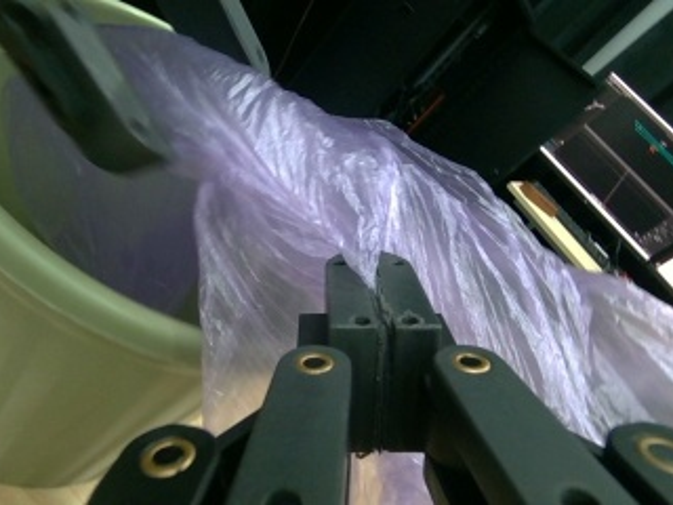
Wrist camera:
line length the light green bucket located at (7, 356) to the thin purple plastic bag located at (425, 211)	0.15 metres
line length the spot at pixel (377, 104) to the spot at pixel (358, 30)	0.25 metres
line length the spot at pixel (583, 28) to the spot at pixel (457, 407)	2.16 metres
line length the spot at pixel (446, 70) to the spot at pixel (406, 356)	2.12 metres
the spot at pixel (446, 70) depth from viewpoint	1.98 metres
